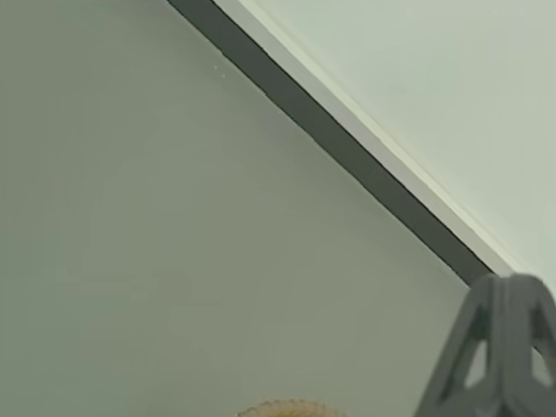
**Question:** Next, the distance between point (x=176, y=284) and point (x=446, y=116). [m] Tell me briefly.
**Answer:** They're about 0.298 meters apart.

**Question:** Calculate the distance from point (x=229, y=293) to point (x=53, y=255). [m] Tell me briefly.
**Answer:** That's roughly 0.139 meters.

**Question:** As seen in the photo, which lies farther from the camera: point (x=53, y=255) or point (x=288, y=151)? Tell me briefly.
**Answer:** I think point (x=288, y=151).

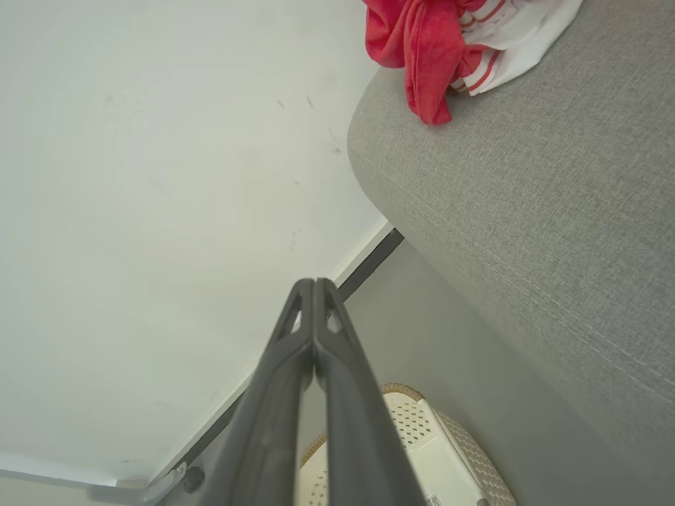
**Question:** Next, the distance between point (x=389, y=72) and point (x=567, y=372). [m] Tell me briefly.
**Answer:** They're about 0.358 meters apart.

**Question:** Calculate the distance from point (x=609, y=83) to point (x=458, y=165). [m] Tell me briefly.
**Answer:** That's roughly 0.097 meters.

**Question:** As seen in the photo, which lies farther from the camera: point (x=458, y=165) or point (x=567, y=372)? Tell me briefly.
**Answer:** I think point (x=458, y=165).

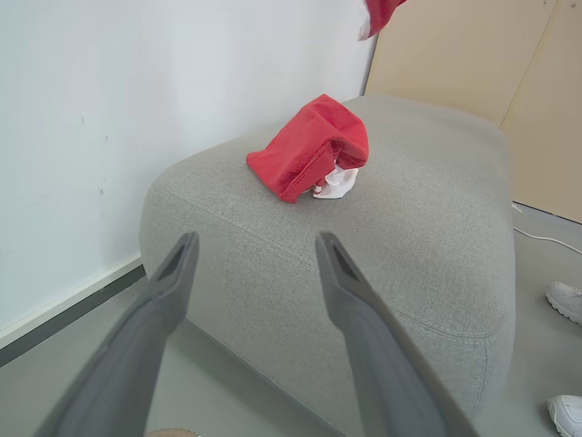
**Question:** Next, the distance between point (x=62, y=179) and point (x=553, y=233). [m] Tell me briefly.
**Answer:** They're about 1.713 meters apart.

**Question:** Calculate the distance from point (x=461, y=88) to point (x=379, y=310). [m] Tell me briefly.
**Answer:** That's roughly 1.565 meters.

**Question:** As seen in the photo, which lies farther from the camera: point (x=553, y=233) or point (x=574, y=413)? Tell me briefly.
**Answer:** I think point (x=553, y=233).

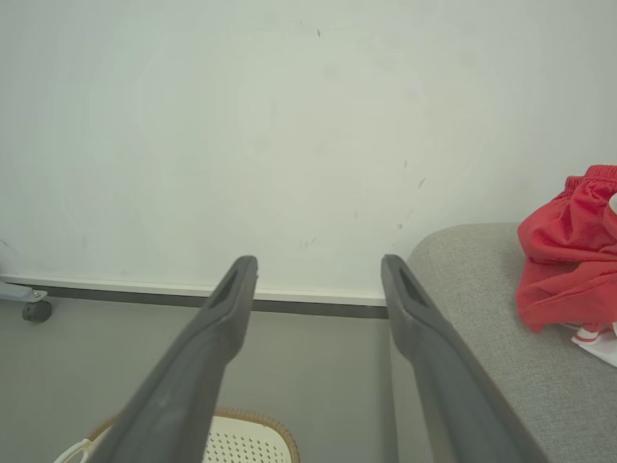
**Question:** Next, the distance between point (x=283, y=223) and point (x=535, y=69). [m] Tell me briefly.
**Answer:** They're about 0.510 meters apart.

**Question:** Calculate the distance from point (x=606, y=366) to point (x=347, y=37). [m] Tell me briefly.
**Answer:** That's roughly 0.527 meters.

**Question:** As seen in the photo, which lies farther from the camera: point (x=606, y=366) or point (x=535, y=69)? Tell me briefly.
**Answer:** I think point (x=535, y=69).

